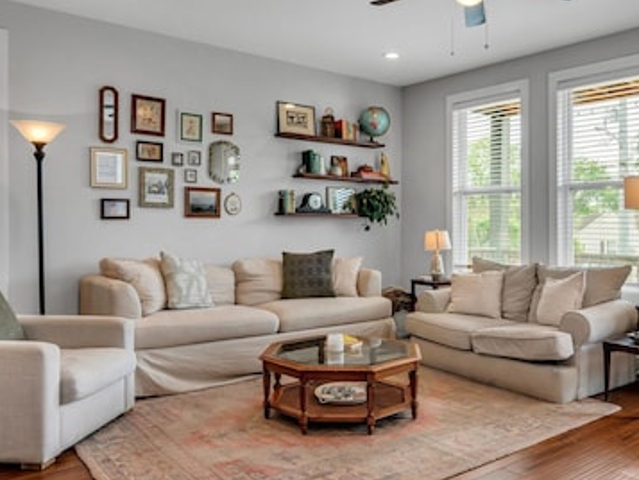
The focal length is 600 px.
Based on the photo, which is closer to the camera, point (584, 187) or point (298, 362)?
point (298, 362)

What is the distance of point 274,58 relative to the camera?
18.7 feet

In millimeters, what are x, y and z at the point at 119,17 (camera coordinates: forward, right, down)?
(4774, -1476, -1681)

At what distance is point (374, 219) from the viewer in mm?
6287

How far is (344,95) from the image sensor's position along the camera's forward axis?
6.21 meters

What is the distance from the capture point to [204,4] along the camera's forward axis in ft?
14.3

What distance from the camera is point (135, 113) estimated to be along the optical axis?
5082 millimetres

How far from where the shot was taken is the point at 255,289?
5346 mm

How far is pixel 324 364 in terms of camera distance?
335 centimetres

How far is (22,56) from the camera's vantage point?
4.62m

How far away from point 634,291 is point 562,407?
1.36m

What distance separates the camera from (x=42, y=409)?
307cm

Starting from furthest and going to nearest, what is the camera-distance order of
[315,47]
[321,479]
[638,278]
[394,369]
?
[315,47], [638,278], [394,369], [321,479]

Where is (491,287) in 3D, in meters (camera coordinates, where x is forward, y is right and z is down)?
(4.71, 1.39, 0.38)

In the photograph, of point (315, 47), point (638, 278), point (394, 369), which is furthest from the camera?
point (315, 47)

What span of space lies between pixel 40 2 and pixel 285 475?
12.1 ft

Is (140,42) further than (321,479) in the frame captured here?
Yes

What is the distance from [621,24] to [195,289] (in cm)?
388

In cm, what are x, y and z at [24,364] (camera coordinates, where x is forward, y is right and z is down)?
(309, -136, 58)

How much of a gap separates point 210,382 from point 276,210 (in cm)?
190

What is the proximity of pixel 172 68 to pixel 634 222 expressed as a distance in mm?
3983

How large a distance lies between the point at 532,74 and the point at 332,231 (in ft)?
8.14

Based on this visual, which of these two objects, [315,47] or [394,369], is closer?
[394,369]
